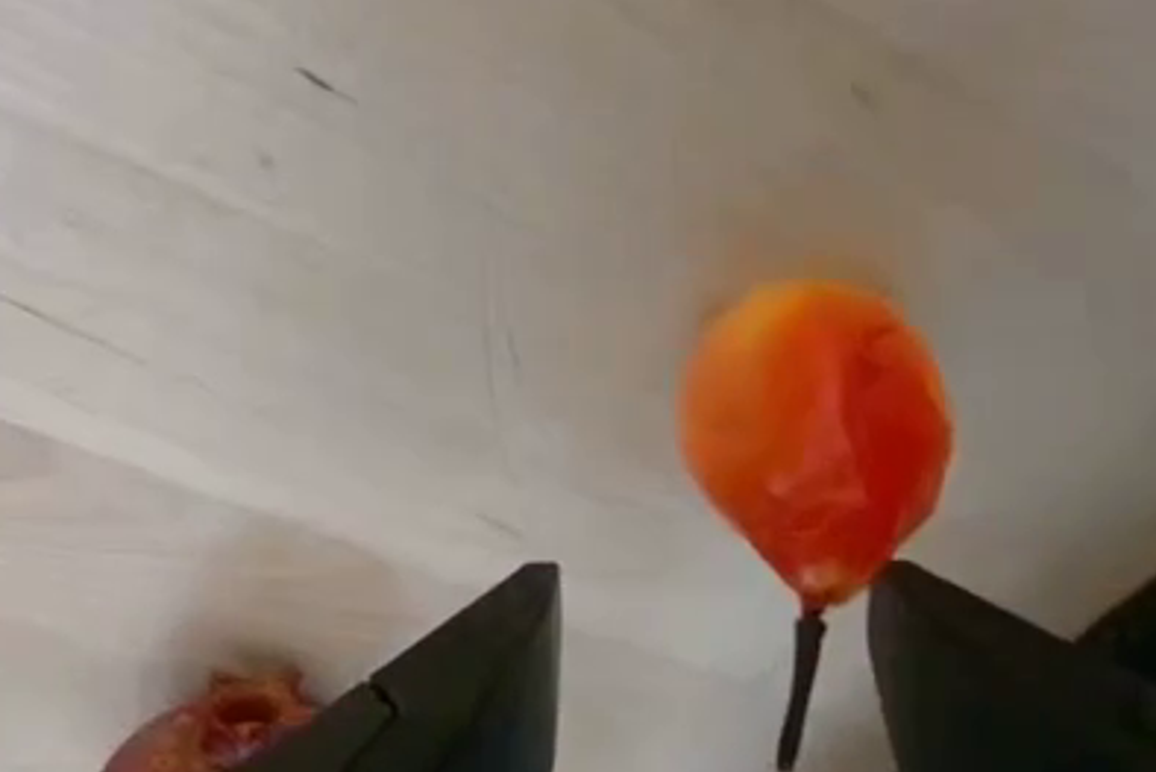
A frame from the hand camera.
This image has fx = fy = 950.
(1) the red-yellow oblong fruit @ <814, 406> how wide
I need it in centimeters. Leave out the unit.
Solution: 2.8
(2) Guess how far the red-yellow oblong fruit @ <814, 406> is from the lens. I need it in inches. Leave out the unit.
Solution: 3.7
